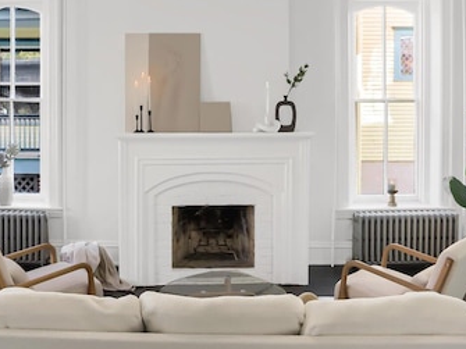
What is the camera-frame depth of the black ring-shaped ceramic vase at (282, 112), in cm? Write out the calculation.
Edge pixels: (285, 95), (285, 132)
Actual size across the view ≈ 35.6 cm
Size in the image = 132 − 95 = 37 px
Focal length ≈ 500 px
Depth = focal length × actual size ÷ size in the image = 500 × 35.6 ÷ 37 = 481.1 cm
